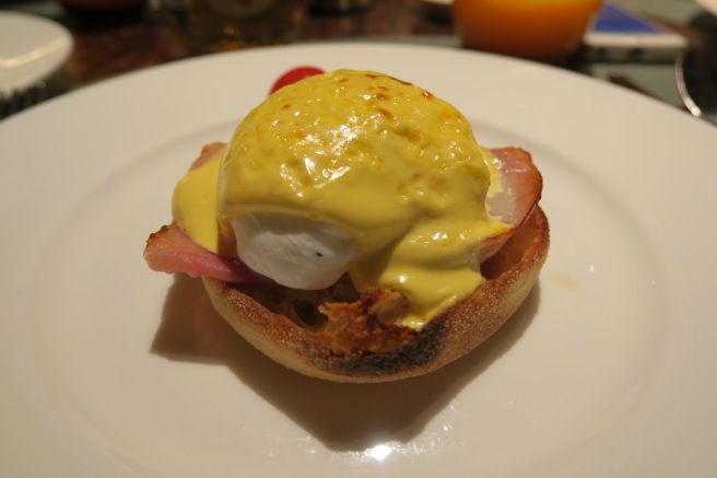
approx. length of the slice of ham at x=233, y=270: 0.11 meters
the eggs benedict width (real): 0.09 meters
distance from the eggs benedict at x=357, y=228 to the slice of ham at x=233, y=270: 0.04 meters
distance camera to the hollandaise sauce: 0.19 meters
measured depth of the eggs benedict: 0.19 meters
